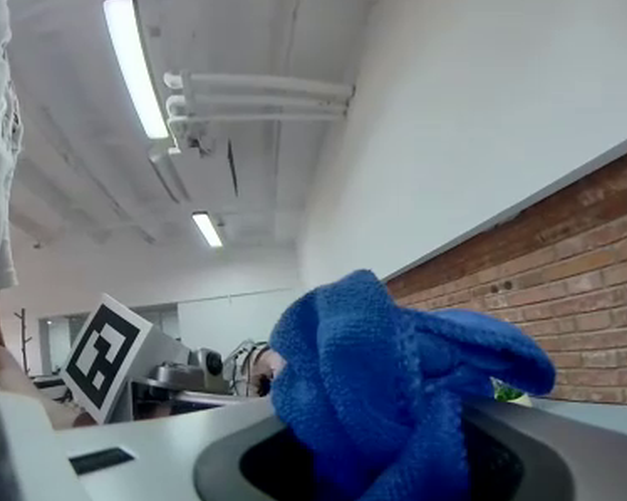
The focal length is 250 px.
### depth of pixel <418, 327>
approx. 82 millimetres

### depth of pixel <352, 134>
approx. 1797 millimetres

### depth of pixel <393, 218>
approx. 1312 millimetres

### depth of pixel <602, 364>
approx. 367 millimetres

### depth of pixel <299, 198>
approx. 3865 millimetres

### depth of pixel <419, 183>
approx. 1036 millimetres

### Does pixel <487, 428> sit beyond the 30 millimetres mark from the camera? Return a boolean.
true

